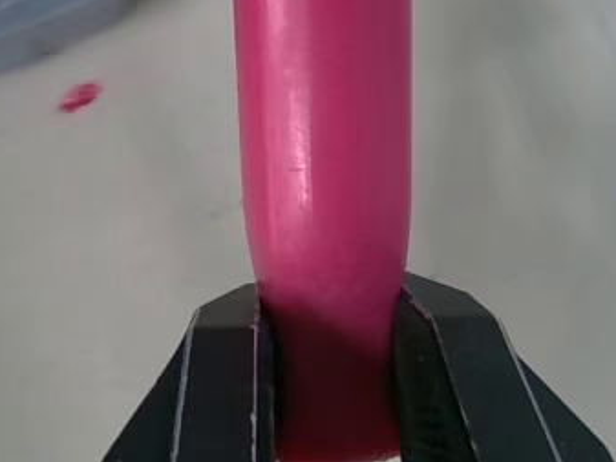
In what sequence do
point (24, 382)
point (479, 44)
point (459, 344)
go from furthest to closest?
1. point (479, 44)
2. point (24, 382)
3. point (459, 344)

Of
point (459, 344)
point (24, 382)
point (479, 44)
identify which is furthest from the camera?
point (479, 44)

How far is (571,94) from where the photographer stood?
17.3 cm

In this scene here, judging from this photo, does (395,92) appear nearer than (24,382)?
Yes

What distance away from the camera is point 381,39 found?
0.087 meters

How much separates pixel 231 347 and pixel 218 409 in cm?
1.0

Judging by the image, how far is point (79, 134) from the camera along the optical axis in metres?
0.152

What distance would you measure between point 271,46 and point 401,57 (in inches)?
0.64

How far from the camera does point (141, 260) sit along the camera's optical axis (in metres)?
0.148

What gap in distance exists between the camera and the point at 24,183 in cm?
14.8

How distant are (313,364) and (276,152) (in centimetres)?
2.6

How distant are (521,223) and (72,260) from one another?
9.9 cm

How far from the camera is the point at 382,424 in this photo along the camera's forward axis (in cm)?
8.7

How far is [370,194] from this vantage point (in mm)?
86

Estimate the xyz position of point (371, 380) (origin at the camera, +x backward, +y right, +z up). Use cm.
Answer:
(-8.6, 0.7, -1.8)

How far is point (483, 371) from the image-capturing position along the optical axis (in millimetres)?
69

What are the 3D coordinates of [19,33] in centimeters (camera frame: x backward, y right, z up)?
(-13.9, -5.7, 3.9)

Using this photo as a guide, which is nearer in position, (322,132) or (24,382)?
(322,132)

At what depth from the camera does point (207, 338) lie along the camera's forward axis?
0.076 metres

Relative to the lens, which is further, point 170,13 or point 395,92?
point 170,13

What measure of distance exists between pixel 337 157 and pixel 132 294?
76mm

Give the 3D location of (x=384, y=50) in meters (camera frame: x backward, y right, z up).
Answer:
(-0.087, 0.009, 0.022)

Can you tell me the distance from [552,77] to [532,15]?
0.051ft
